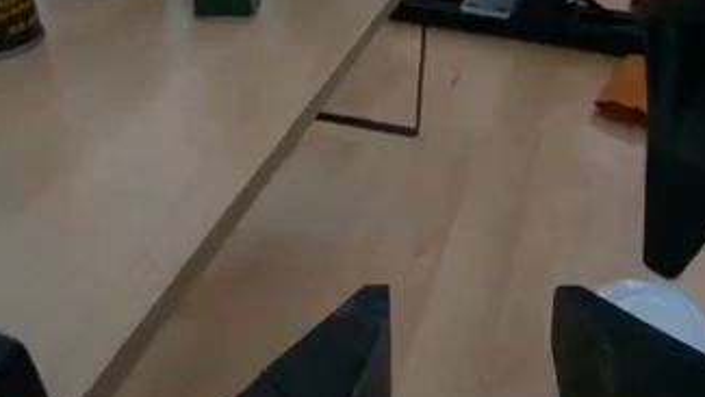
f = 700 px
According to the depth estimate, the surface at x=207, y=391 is 359 mm from the camera.
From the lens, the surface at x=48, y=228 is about 230 mm away.
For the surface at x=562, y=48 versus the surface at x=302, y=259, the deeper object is the surface at x=562, y=48.
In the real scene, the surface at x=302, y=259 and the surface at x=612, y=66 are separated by 404 mm, point to point.
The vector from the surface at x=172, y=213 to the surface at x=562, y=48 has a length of 561 mm.
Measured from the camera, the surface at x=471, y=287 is 420 mm away.
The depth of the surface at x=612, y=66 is 670 mm.
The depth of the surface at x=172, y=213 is 237 mm.
